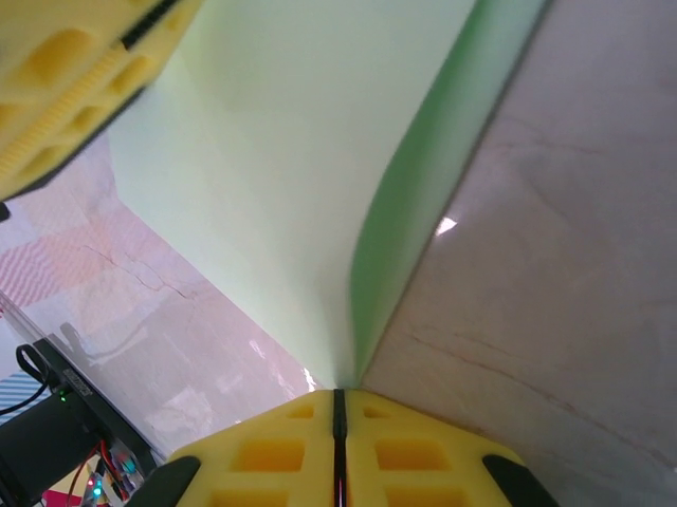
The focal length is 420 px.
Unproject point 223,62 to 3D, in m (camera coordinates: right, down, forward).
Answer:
(-0.019, -0.034, 0.072)

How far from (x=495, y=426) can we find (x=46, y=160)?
9.3 centimetres

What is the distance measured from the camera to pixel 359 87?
0.187 ft

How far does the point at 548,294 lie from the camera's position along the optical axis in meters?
0.052

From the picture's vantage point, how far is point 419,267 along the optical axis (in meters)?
0.064

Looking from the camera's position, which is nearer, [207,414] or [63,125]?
[63,125]

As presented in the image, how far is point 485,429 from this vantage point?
0.230ft

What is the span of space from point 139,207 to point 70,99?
63mm

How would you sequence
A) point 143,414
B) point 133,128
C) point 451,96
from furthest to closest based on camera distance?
point 143,414 → point 133,128 → point 451,96

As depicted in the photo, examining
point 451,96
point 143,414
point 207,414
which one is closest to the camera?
point 451,96

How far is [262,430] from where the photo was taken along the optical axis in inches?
2.79

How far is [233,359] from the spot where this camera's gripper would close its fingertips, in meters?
0.046

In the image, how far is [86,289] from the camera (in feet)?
0.675

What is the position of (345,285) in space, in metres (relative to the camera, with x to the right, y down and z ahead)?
(0.002, 0.006, 0.077)

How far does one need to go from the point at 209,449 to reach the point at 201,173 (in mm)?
57

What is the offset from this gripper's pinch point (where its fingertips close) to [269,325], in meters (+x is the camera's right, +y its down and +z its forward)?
(-0.017, -0.018, 0.009)

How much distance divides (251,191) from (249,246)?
15 millimetres

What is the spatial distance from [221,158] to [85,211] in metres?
0.099

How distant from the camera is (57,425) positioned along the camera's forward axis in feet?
1.041

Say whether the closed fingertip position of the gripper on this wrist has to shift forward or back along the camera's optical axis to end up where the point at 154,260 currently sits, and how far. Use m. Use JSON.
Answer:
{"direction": "forward", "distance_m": 0.038}

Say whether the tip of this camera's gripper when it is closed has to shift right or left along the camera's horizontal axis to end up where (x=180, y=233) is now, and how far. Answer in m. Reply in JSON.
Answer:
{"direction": "left", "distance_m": 0.043}

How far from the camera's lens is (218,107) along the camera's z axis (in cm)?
7.8

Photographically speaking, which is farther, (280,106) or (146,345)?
(146,345)

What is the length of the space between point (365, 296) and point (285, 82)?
0.038 metres

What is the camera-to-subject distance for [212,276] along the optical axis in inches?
4.35

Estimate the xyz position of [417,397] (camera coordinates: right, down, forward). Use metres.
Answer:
(0.016, 0.027, 0.078)

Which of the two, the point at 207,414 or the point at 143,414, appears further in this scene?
the point at 143,414
